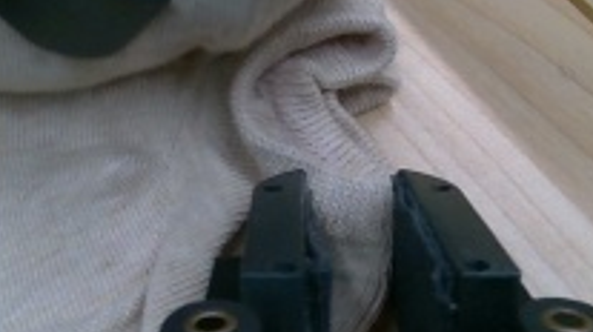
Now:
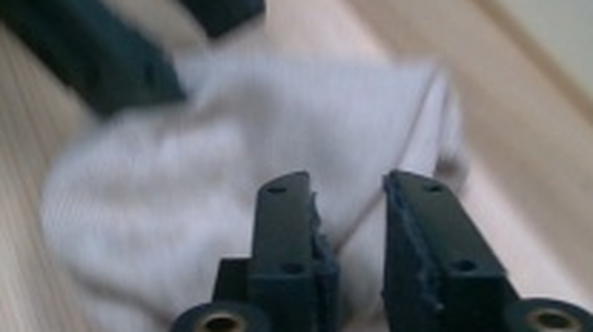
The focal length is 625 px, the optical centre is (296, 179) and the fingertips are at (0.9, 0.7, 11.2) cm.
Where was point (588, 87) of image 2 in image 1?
out of view
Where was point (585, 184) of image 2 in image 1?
[561, 73]
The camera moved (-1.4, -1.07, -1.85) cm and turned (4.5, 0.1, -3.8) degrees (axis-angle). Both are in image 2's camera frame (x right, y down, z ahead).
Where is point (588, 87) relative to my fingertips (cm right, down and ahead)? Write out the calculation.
Match in image 1: out of view, so can't triangulate
Depth by eye: about 17.4 cm
Right of the camera = (x - centre x) * depth / focal length = (588 - 296) * 17.4 / 625 = 8.1 cm
Down from the camera = (y - centre y) * depth / focal length = (87 - 179) * 17.4 / 625 = -2.6 cm
Offset = (right, down, depth) - fingertips = (8.1, -2.6, 17.4) - (0.9, 0.7, 11.2) = (7.2, -3.3, 6.2) cm
Is that point where the fingertips would close? no
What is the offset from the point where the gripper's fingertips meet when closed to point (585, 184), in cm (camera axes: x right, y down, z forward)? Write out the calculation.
Match in image 1: (561, 73)
Lens distortion: small
Without the rotation = (561, 73) rotated by (-4.5, -0.1, 3.8) degrees = (562, 140)
Shift in y = 140 - 184 = -44 px
Pixels from centre = 140 - 179 = -39 px
Depth = (focal length * move down - pixels from centre * move ahead) / shift = (625 * (-1.07) - (-39) * (-1.85)) / (-44) = (-668.75 - 72.15) / (-44) = -740.9 / (-44) = 16.8 cm
Right of the camera = (x - centre x) * depth / focal length = (585 - 296) * 16.8 / 625 = 7.8 cm
Down from the camera = (y - centre y) * depth / focal length = (184 - 179) * 16.8 / 625 = 0.1 cm
Offset = (right, down, depth) - fingertips = (7.8, 0.1, 16.8) - (0.9, 0.7, 11.2) = (6.9, -0.6, 5.6) cm
Is that point where the fingertips would close? no
